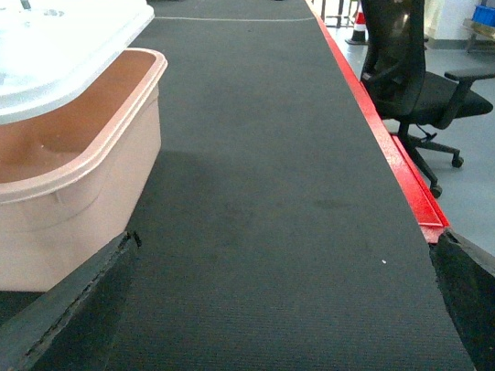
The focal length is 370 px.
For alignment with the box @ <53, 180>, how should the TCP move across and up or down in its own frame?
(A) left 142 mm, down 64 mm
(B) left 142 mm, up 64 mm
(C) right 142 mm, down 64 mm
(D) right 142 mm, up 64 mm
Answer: A
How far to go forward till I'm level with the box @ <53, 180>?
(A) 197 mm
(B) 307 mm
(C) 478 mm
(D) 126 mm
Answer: D
